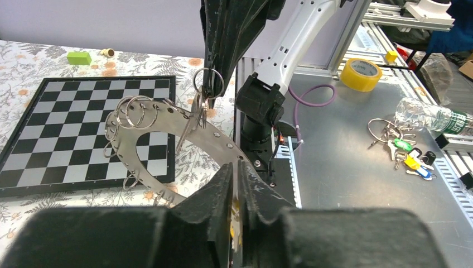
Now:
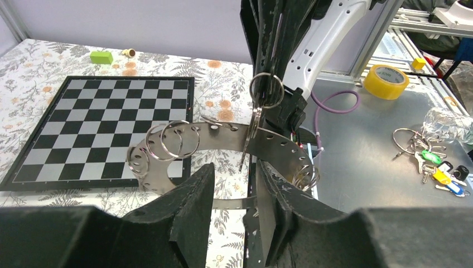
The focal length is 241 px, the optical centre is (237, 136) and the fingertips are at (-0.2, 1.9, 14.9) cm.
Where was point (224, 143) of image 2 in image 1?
[202, 140]
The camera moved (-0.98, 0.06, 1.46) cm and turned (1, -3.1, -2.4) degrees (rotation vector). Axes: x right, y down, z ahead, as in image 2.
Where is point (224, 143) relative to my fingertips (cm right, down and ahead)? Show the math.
In image 1: (202, 140)
Lens distortion: small
Corrected for the turn = (202, 140) rotated by (-1, 3.1, 2.4) degrees = (215, 143)
Parallax in x = 215 − 224 = -9 px, too small to triangulate
Depth ≈ 15.4 cm
Right of the camera = (x − centre x) × depth / focal length = (224 − 237) × 15.4 / 241 = -0.8 cm
Down from the camera = (y − centre y) × depth / focal length = (143 − 136) × 15.4 / 241 = 0.4 cm
Offset = (right, down, depth) − fingertips = (-0.8, 0.4, 15.4) − (-0.2, 1.9, 14.9) = (-0.6, -1.5, 0.5) cm
Between the fingers? maybe
